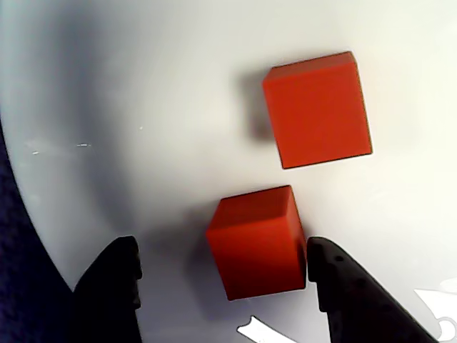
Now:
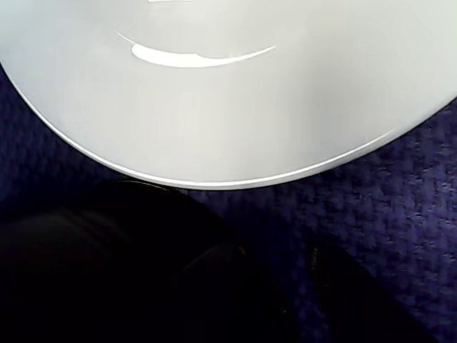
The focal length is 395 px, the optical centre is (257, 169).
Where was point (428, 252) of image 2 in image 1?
out of view
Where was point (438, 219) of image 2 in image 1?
out of view
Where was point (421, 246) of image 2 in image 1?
out of view
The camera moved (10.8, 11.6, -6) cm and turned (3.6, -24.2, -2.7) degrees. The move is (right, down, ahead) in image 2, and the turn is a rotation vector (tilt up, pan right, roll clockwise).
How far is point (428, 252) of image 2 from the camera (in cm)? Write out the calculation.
Same point in image 1: out of view, so can't triangulate
Depth by eye ≈ 12.1 cm
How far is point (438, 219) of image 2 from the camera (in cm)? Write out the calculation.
Same point in image 1: out of view, so can't triangulate
Depth by eye ≈ 11.8 cm
